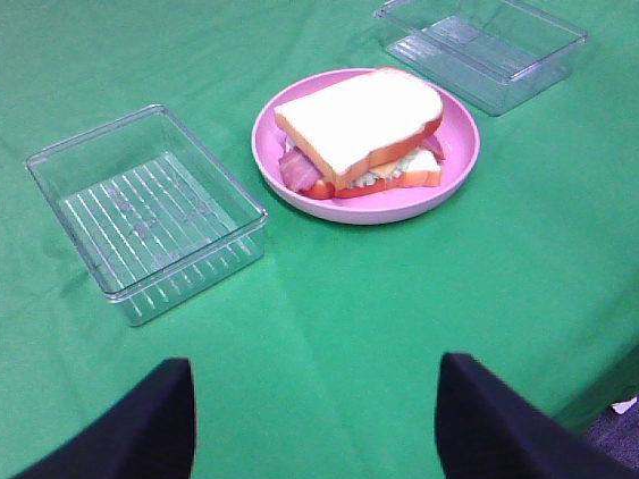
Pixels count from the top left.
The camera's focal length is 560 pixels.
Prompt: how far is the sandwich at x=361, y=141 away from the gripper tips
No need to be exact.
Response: It's 38 cm.

